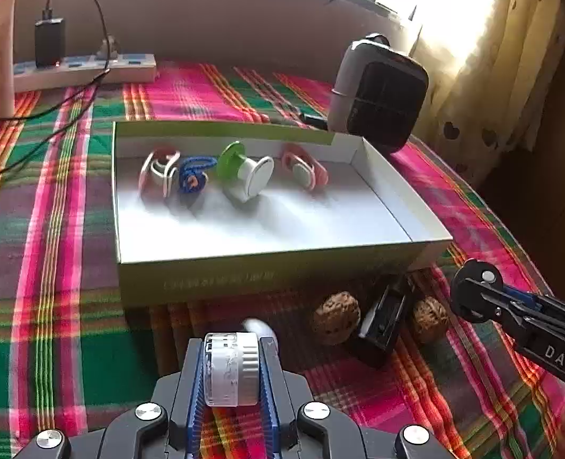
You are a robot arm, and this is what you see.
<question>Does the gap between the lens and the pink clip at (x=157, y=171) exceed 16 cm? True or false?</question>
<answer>True</answer>
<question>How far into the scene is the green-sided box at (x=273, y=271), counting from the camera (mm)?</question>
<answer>Roughly 172 mm</answer>
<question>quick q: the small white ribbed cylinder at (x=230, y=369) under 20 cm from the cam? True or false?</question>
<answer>True</answer>
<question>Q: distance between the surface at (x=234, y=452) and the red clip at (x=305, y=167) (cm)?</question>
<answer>Roughly 22.1 cm</answer>
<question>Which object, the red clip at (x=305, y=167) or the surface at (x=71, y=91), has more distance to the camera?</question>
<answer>The surface at (x=71, y=91)</answer>
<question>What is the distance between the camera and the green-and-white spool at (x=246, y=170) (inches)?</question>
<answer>Roughly 9.1 in</answer>
